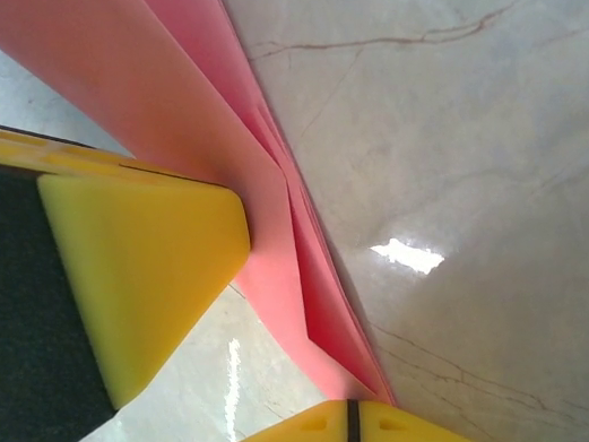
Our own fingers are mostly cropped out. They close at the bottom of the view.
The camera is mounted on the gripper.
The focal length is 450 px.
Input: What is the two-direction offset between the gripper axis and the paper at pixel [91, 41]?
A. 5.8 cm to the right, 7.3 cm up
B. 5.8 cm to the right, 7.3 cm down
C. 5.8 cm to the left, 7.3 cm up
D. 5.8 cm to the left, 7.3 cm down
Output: C
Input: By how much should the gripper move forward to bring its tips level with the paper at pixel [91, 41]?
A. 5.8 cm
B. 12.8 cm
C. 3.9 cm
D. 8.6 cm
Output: C
